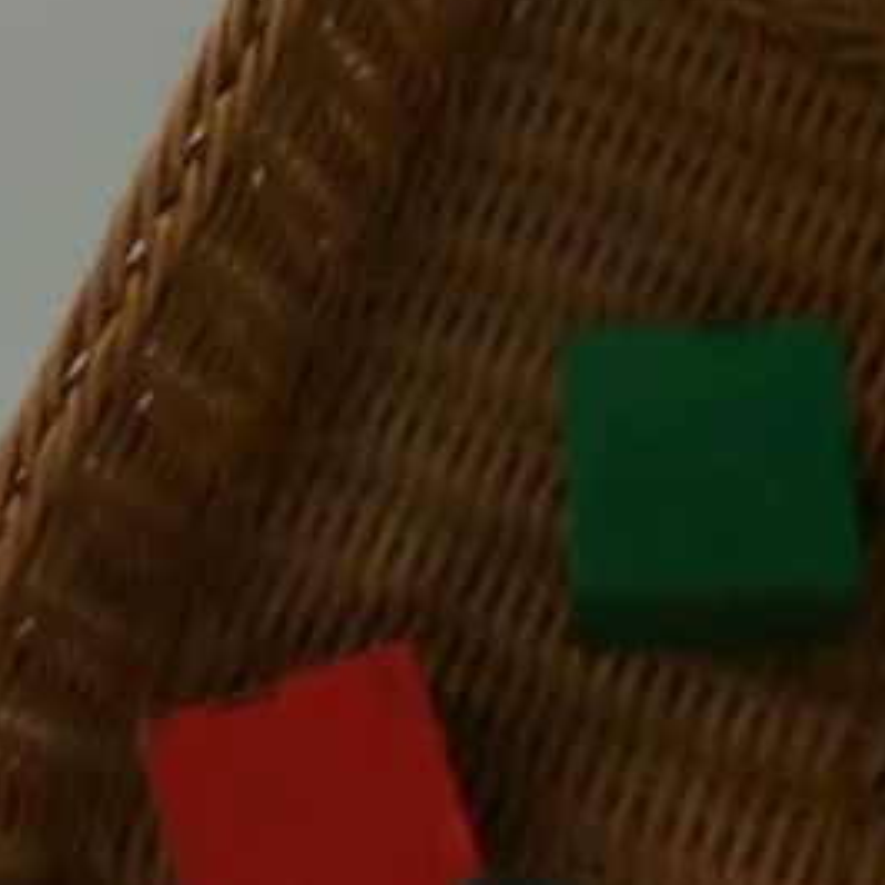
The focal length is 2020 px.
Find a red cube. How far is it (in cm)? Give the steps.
Pixel: (307, 796)
Opposite edges: (179, 875), (455, 787)
Apparent span = sqrt((455 - 179)**2 + (875 - 787)**2) = 290 px
Physical span ~ 4.8 cm
Distance from the camera = focal length * physical span / apparent span = 2020 * 4.8 / 290 = 33.4 cm
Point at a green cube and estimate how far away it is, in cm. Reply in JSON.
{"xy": [707, 434], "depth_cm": 34.3}
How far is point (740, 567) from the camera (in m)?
0.34
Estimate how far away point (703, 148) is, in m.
0.41
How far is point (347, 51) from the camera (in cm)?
39.4
